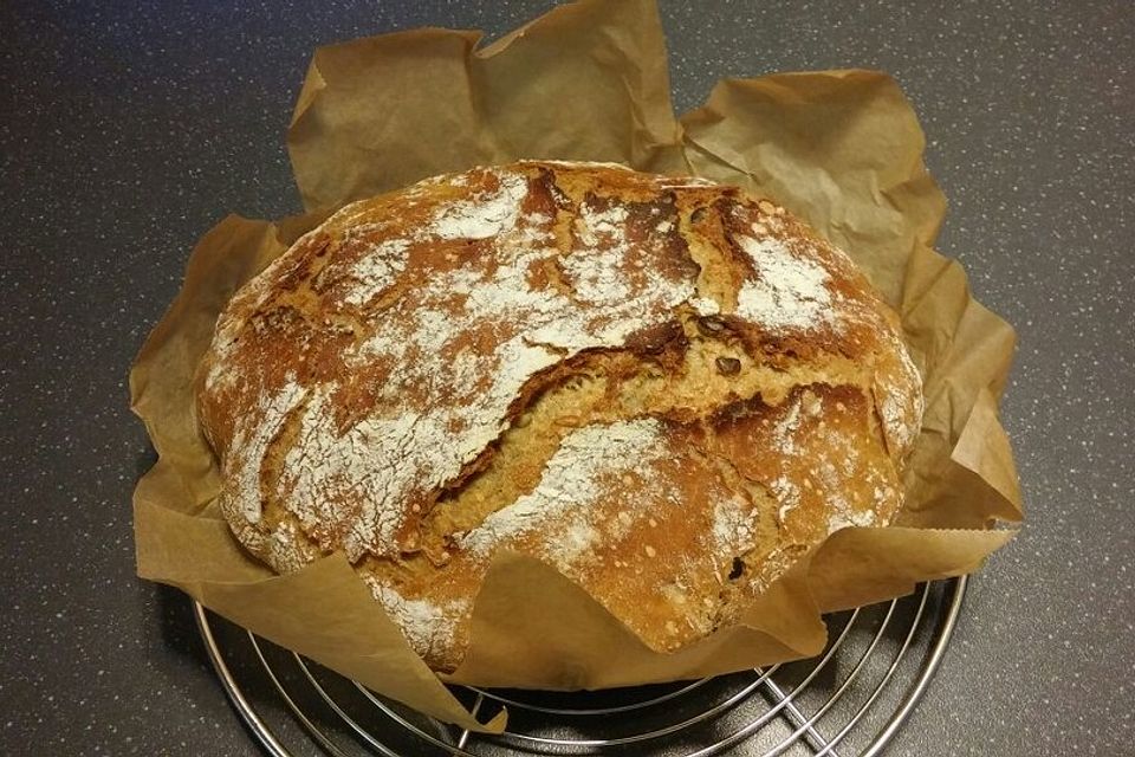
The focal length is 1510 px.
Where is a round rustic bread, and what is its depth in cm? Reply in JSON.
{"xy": [559, 398], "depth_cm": 53.9}
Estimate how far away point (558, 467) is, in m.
0.529
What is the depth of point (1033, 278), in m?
0.689
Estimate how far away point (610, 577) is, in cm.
51.9
